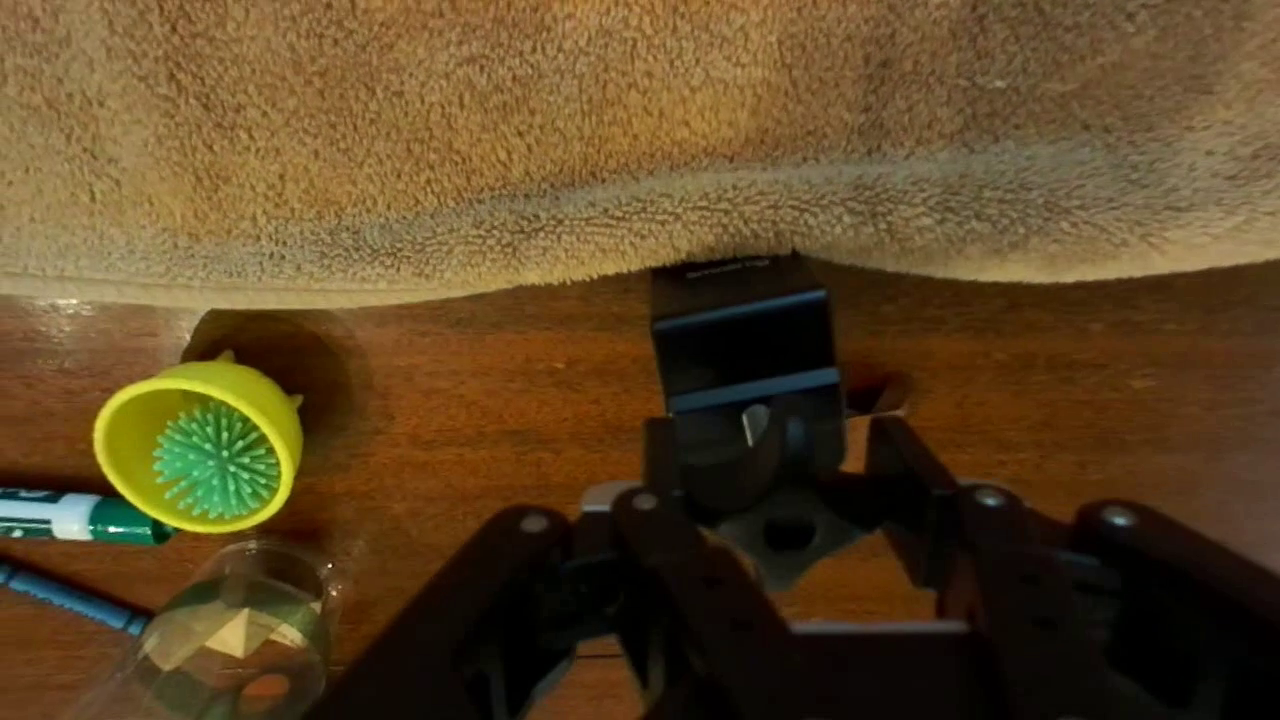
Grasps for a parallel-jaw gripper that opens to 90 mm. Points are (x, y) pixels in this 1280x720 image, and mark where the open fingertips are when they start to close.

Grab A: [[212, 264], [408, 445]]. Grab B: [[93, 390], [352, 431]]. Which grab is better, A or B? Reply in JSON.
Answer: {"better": "B", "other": "slips"}

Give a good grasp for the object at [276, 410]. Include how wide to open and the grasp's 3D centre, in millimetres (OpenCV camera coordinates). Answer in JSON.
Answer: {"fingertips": [[105, 355], [333, 479]], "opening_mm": 81, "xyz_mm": [-144, 19, 253]}

